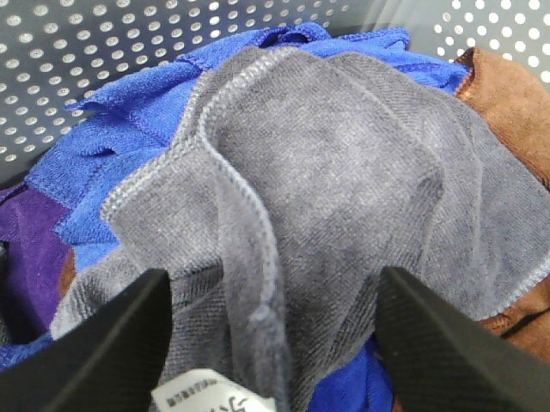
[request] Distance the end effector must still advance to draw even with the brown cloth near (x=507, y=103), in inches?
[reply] 4.3 inches
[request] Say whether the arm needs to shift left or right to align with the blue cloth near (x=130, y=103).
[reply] left
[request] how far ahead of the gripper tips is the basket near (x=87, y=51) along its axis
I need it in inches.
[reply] 4.0 inches
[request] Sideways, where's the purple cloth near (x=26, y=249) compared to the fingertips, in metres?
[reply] left: 0.127 metres
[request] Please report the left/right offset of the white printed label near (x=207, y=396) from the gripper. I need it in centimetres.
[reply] left: 1.7 centimetres
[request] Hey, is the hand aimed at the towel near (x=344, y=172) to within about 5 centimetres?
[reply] yes
